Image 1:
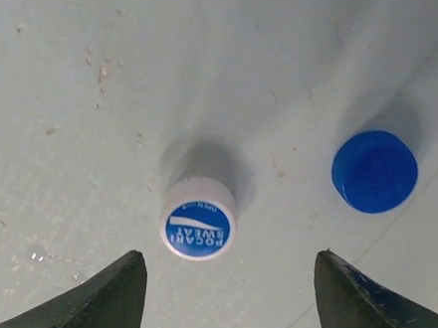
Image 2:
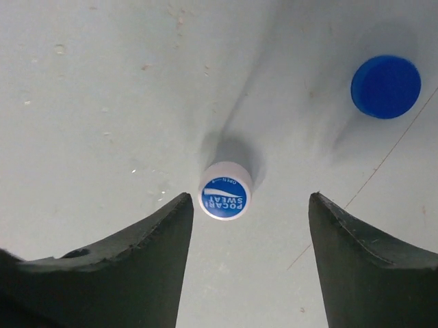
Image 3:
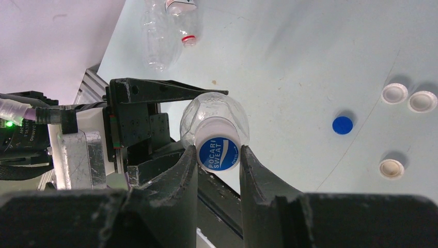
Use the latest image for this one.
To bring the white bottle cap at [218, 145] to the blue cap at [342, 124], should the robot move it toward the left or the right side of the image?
right

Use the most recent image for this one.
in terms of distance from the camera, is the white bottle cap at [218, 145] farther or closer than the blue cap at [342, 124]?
closer

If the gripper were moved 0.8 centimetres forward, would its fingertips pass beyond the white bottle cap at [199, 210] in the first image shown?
no

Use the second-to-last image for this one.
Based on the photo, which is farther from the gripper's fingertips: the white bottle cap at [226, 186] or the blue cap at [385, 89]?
blue cap

